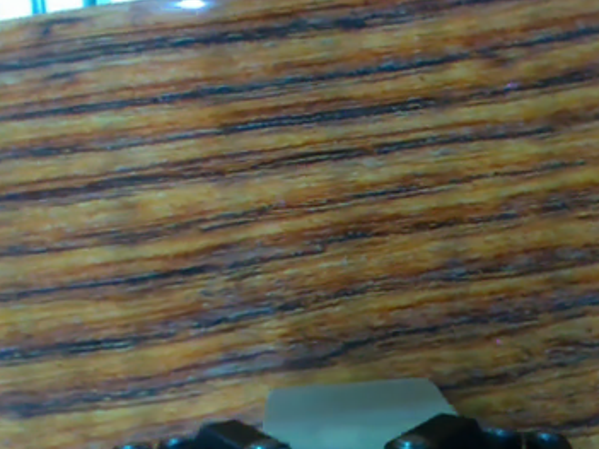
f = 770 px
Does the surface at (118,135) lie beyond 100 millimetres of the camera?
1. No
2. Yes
2. Yes
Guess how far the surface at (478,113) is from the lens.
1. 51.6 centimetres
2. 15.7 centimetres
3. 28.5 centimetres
3. 28.5 centimetres
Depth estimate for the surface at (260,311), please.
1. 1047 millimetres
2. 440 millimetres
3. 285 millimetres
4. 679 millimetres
3. 285 millimetres
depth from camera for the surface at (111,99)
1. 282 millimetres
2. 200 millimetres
1. 282 millimetres
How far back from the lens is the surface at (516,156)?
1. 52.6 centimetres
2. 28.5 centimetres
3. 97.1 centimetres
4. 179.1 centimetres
2. 28.5 centimetres
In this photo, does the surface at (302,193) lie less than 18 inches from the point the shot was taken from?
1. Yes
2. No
1. Yes
